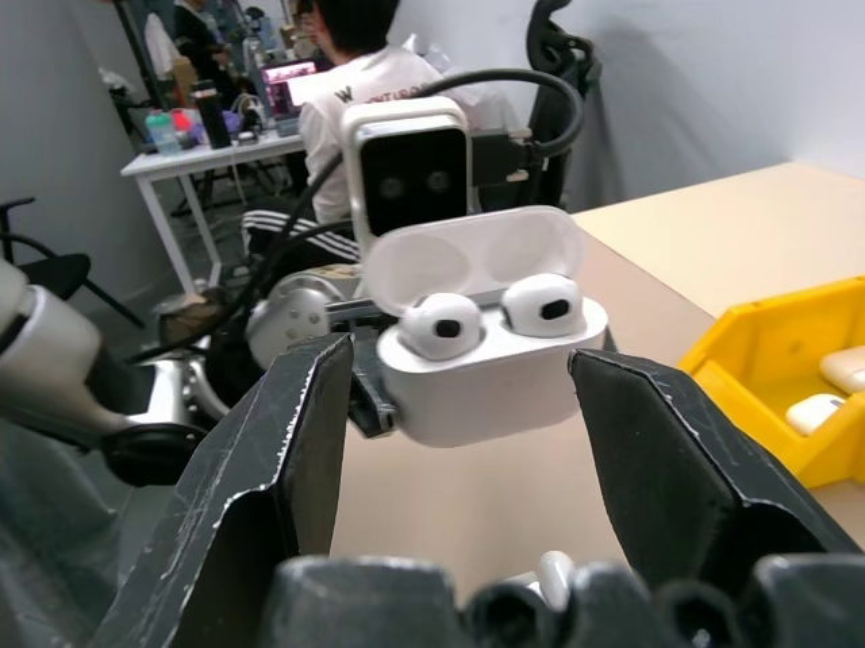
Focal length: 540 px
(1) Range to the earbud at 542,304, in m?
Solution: About 0.141 metres.
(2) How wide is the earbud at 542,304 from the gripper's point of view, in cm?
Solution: About 2.1 centimetres.
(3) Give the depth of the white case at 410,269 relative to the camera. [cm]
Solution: About 16.6 centimetres.
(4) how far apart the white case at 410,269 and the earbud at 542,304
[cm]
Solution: About 4.5 centimetres.
